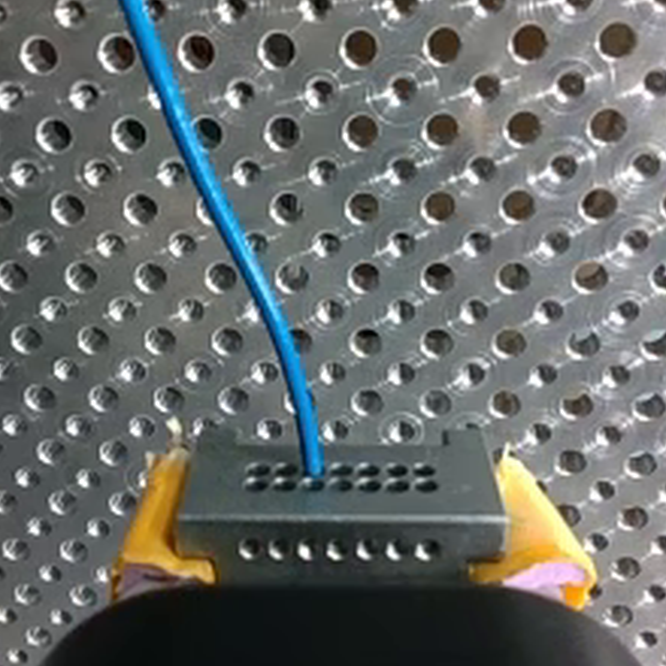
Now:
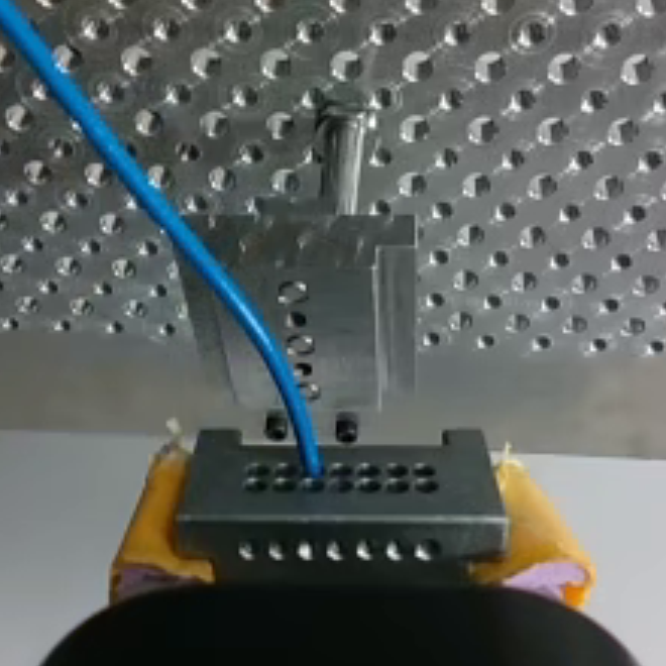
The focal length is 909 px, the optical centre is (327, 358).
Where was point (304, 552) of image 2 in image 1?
moved
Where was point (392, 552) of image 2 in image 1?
moved
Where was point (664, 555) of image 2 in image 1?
out of view
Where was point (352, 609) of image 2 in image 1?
on the gripper
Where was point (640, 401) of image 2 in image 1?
out of view
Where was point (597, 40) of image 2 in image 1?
out of view
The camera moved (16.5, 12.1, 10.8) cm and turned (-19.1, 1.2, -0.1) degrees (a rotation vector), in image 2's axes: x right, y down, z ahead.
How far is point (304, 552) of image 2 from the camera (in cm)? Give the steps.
Match in image 1: it moved, so can't triangulate
Depth by eye ≈ 11.2 cm
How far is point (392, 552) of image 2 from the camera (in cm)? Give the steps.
Match in image 1: it moved, so can't triangulate
Depth by eye ≈ 11.3 cm
